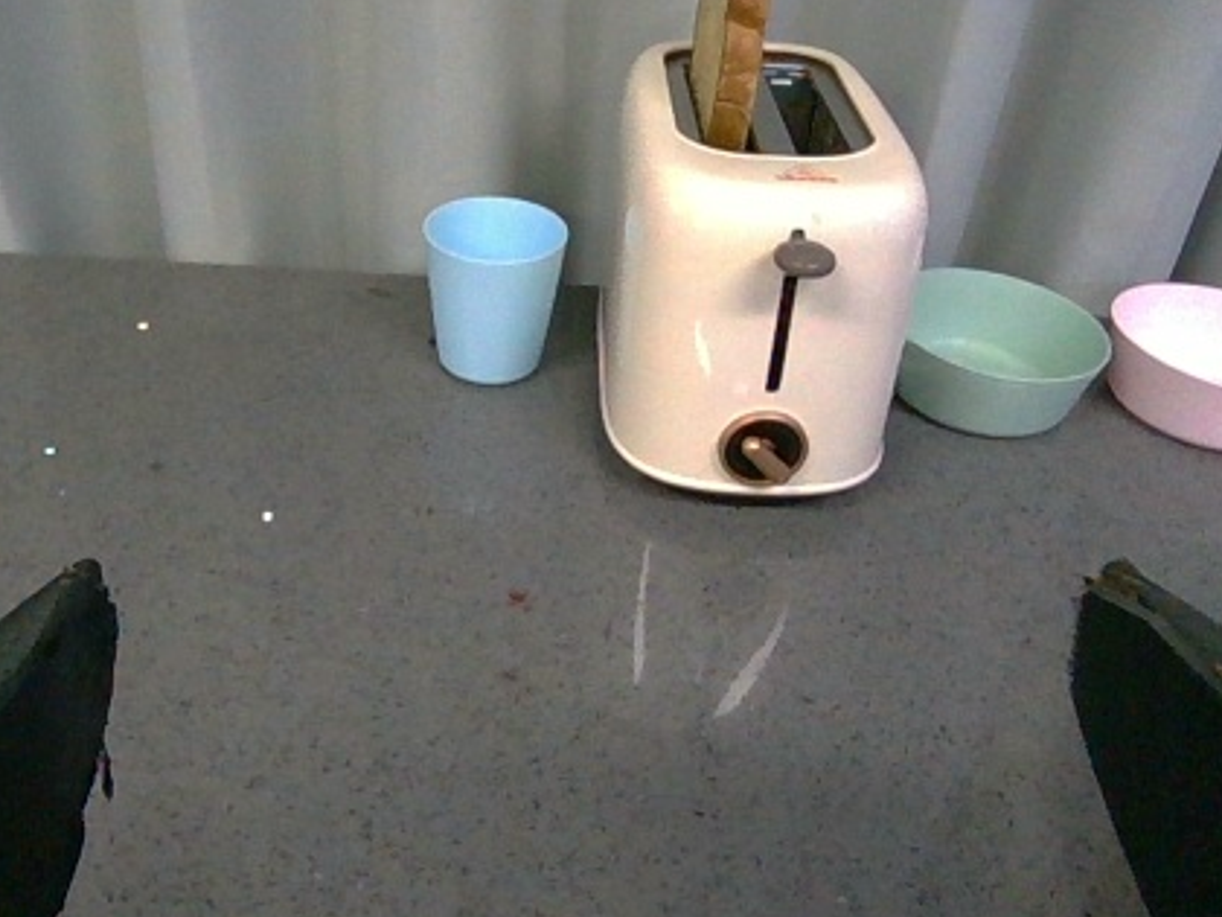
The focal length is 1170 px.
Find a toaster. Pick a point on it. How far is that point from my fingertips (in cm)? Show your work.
Where the fingertips would meet: at (587, 605), depth ~ 10.2 cm
Toaster: at (766, 257), depth ~ 48.0 cm
Forward = object depth - fingertip depth = 48.0 - 10.2 = 37.8 cm
Right of the fingertips ~ 10.7 cm
Down from the fingertips ~ -6.4 cm
Distance = sqrt(forward**2 + right**2 + down**2) = sqrt(37.8**2 + 10.7**2 + (-6.4)**2) = 39.8 cm
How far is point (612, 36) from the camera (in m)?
0.68
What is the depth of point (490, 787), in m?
0.41
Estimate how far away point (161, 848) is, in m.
0.39
